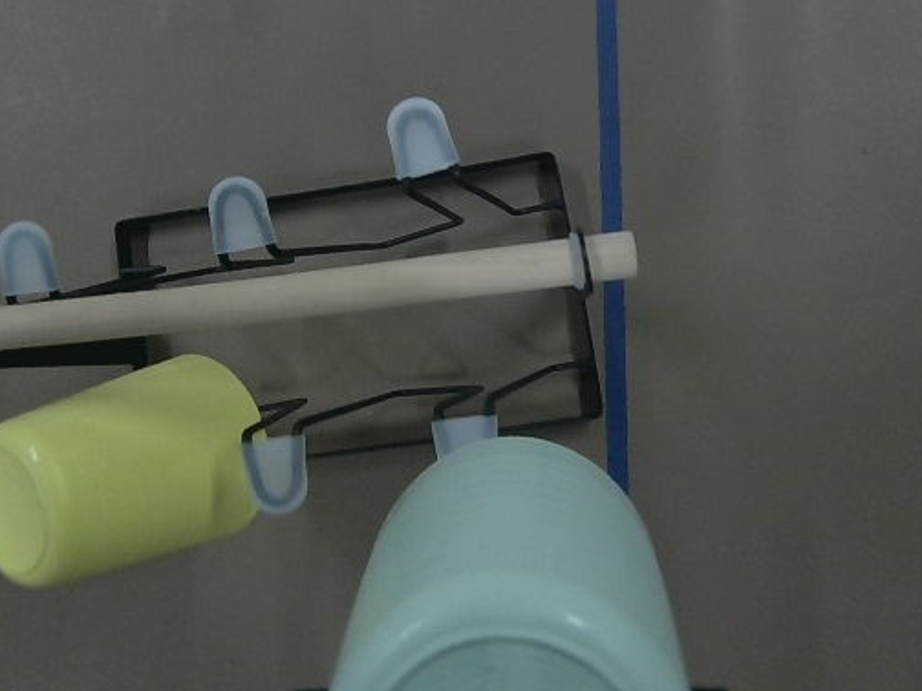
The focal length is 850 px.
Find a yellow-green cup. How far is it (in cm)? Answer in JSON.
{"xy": [123, 472], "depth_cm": 28.9}
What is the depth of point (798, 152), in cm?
41.3
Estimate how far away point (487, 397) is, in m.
0.419
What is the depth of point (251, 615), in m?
0.436
